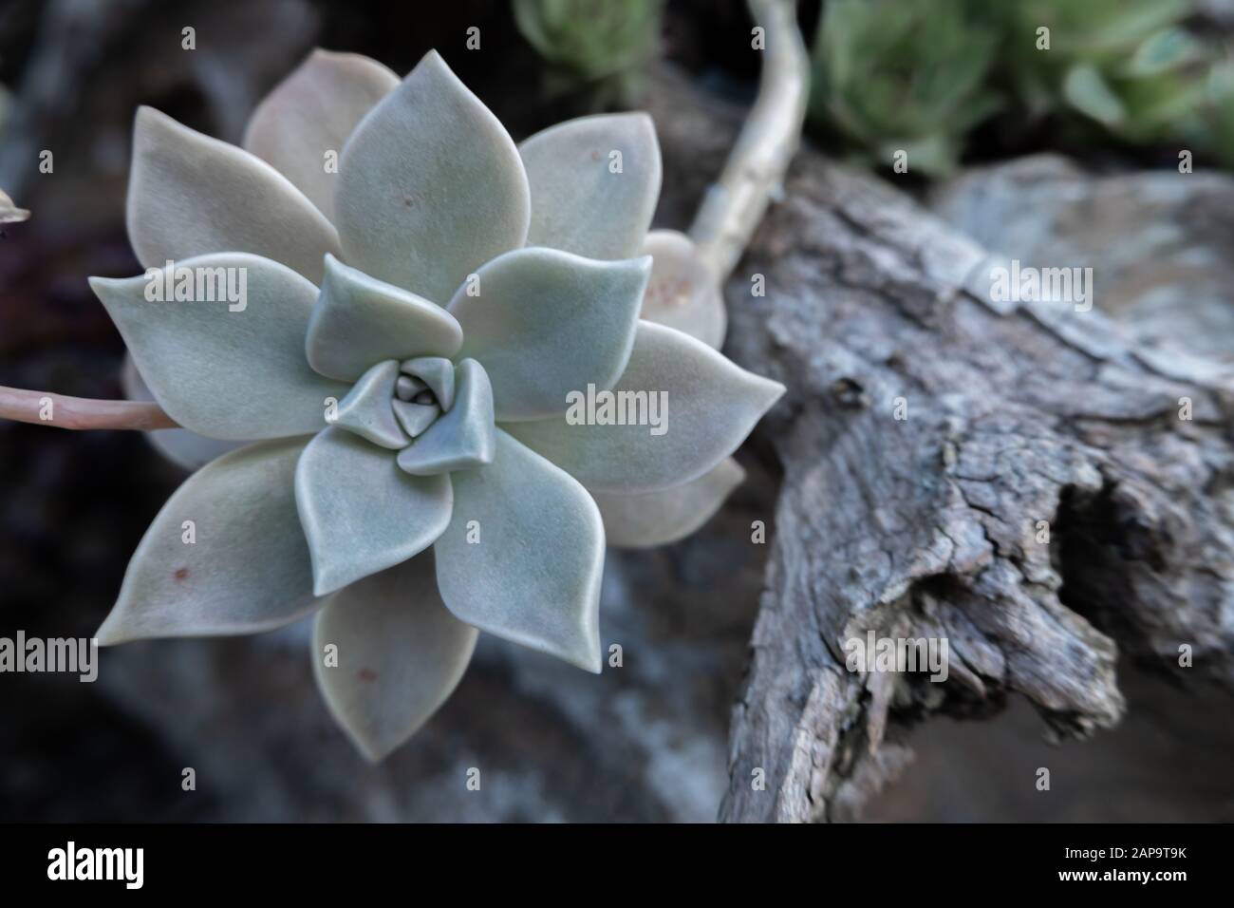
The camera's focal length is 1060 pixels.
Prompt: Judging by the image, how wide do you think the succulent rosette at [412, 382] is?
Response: That'd be about 9.0 centimeters.

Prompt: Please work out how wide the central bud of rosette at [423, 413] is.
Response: Approximately 2.0 centimeters.

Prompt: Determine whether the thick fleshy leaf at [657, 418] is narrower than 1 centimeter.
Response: No

